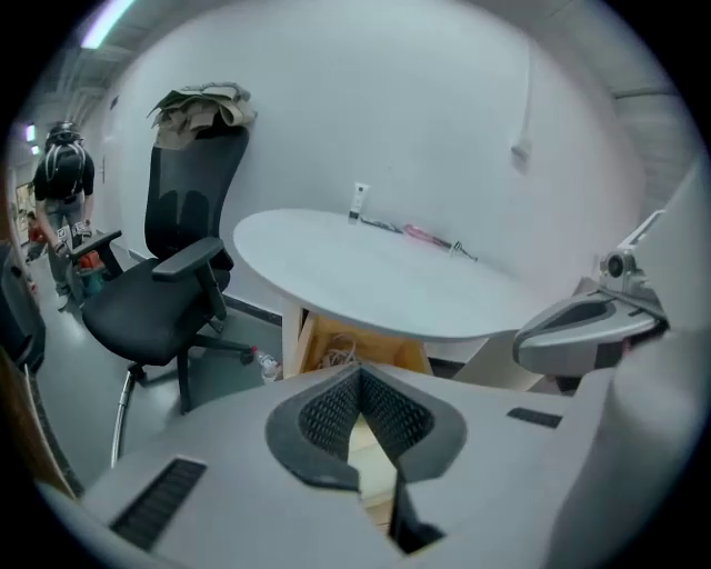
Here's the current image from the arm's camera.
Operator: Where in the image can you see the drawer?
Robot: (383,346)
